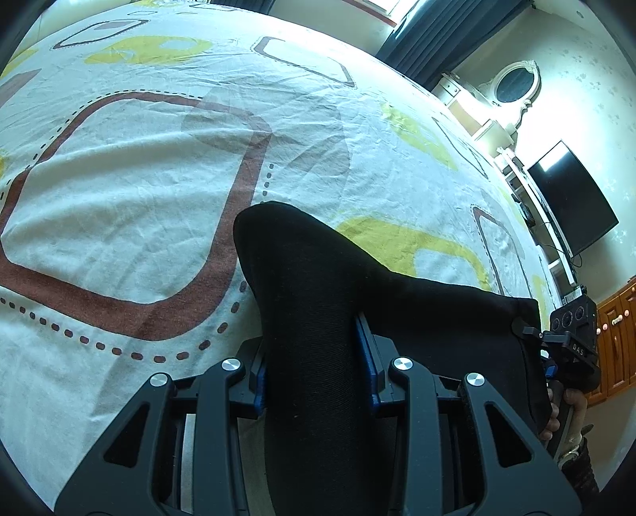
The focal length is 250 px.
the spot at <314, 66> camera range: 0.394 metres.
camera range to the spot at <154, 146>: 0.141 metres.
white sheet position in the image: <159, 191>
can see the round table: N.
